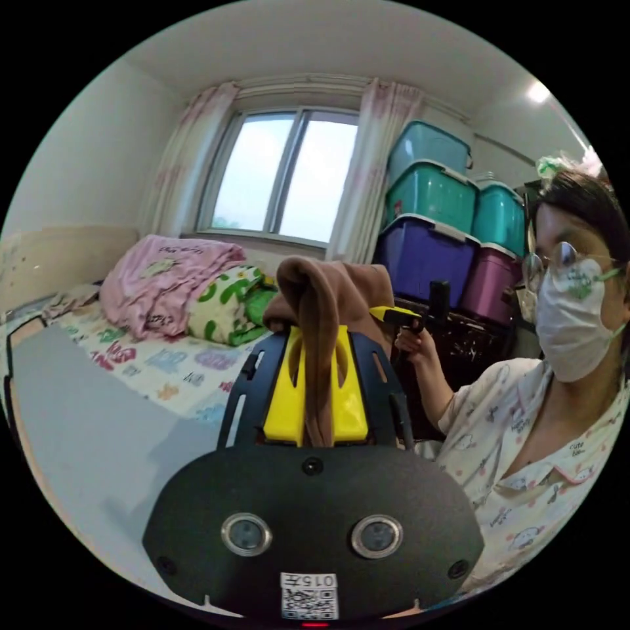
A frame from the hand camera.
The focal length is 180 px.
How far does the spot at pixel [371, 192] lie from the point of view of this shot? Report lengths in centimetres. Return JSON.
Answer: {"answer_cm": 130.2}
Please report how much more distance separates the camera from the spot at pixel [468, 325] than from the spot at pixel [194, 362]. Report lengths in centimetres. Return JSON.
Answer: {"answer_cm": 11.9}
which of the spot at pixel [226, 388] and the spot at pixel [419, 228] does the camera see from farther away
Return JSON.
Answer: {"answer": "spot at pixel [419, 228]"}
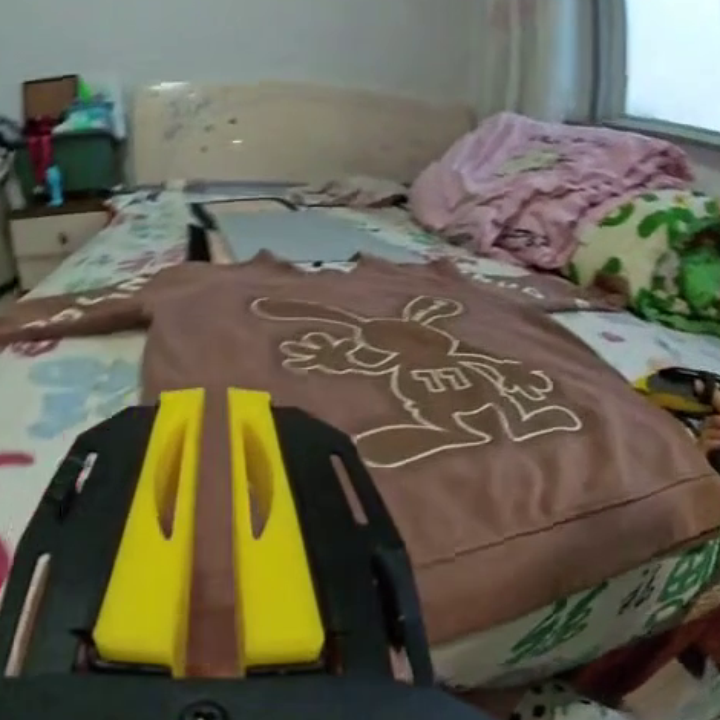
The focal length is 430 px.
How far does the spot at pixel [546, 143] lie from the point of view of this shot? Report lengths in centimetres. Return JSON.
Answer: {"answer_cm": 182.1}
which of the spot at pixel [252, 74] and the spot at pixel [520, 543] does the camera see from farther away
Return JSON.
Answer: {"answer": "spot at pixel [252, 74]"}
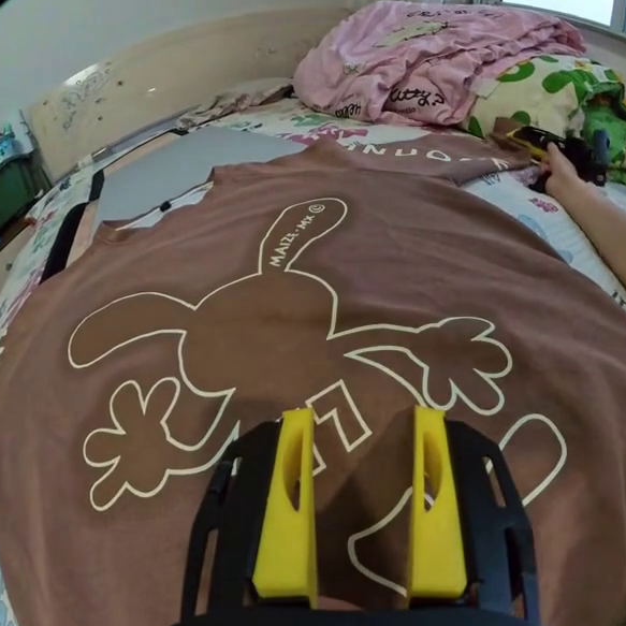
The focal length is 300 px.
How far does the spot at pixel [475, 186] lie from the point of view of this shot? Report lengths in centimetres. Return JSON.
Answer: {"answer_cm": 52.7}
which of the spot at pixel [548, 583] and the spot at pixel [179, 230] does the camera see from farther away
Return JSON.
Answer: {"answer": "spot at pixel [179, 230]"}
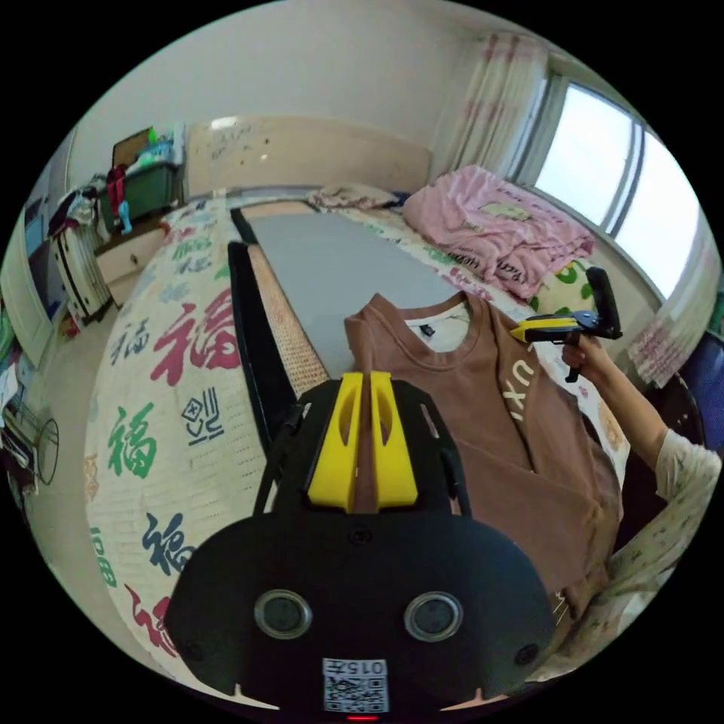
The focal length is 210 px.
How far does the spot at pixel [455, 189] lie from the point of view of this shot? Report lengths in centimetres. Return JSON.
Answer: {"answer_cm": 98.1}
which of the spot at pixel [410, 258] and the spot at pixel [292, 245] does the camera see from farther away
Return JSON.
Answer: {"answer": "spot at pixel [410, 258]"}
